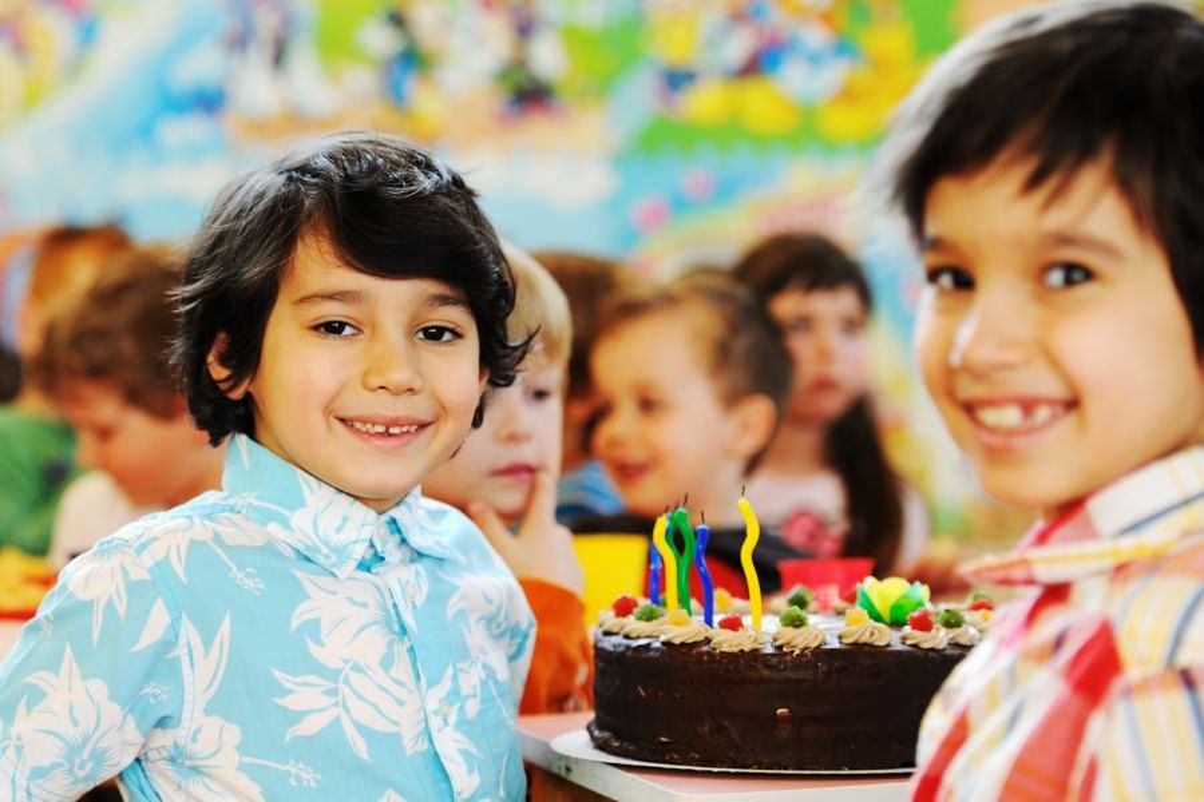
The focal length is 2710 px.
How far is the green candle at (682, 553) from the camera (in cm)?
134.4
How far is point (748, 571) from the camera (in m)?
1.299
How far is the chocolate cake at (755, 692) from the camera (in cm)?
127.8
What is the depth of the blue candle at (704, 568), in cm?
132.5
